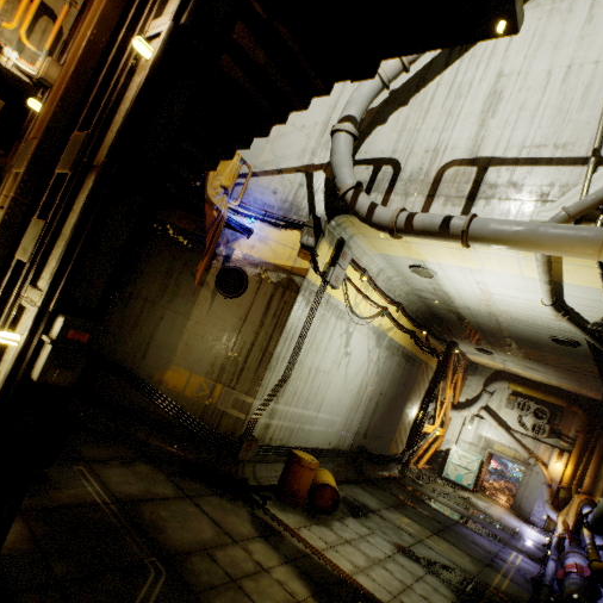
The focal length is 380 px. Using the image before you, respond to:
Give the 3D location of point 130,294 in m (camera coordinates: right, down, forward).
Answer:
(-4.37, -0.13, 9.76)

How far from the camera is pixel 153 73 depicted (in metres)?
3.81

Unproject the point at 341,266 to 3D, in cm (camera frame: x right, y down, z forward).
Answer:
(108, -92, 1047)

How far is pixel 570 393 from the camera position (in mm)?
20358

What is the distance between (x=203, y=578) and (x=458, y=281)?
9.46 m

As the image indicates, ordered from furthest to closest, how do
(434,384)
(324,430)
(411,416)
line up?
1. (434,384)
2. (411,416)
3. (324,430)

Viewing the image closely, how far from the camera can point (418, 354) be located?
54.4 ft

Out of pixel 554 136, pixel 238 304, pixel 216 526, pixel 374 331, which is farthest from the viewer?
pixel 374 331

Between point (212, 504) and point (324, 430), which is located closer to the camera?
point (212, 504)

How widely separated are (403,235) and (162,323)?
616cm

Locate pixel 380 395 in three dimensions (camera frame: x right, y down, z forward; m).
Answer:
(3.08, 3.69, 14.63)

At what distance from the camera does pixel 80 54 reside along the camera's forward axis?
5392mm

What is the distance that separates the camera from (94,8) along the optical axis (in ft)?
19.0

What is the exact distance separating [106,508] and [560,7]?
12761mm

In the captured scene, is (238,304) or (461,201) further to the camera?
(238,304)

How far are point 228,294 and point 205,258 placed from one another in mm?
1159

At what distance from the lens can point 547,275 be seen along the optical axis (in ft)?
25.8

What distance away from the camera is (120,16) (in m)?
5.67

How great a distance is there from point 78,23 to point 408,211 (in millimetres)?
6532

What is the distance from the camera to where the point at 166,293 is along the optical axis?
974 cm

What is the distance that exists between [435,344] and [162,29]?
16604 millimetres

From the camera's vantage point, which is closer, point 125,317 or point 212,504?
point 212,504

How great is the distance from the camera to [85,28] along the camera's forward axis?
18.8ft
